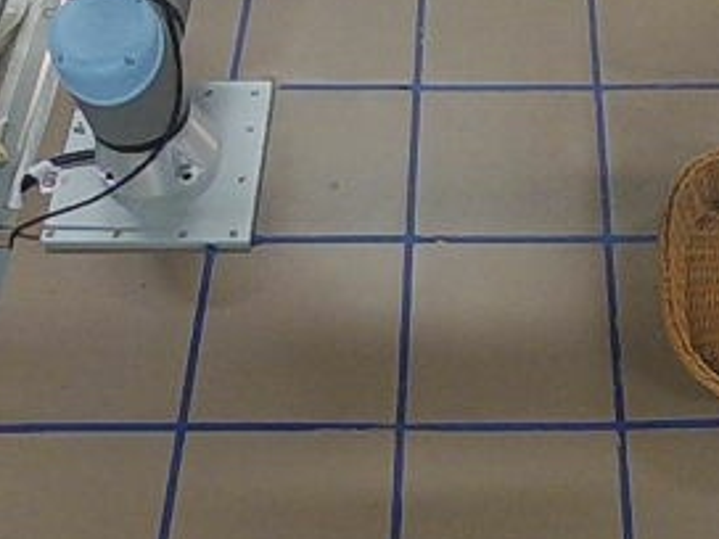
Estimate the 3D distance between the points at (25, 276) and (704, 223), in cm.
81.2
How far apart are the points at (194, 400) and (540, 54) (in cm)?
64.5
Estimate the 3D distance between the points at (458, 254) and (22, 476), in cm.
53.5
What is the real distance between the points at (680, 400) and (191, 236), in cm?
61.1
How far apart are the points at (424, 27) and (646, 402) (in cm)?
62.3
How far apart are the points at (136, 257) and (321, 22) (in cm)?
42.6
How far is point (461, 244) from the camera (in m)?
1.181
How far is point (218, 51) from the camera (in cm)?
133.7
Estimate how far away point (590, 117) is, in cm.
127.9
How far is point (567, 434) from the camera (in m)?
1.058
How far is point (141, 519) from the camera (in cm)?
101.3
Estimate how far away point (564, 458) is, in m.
1.048
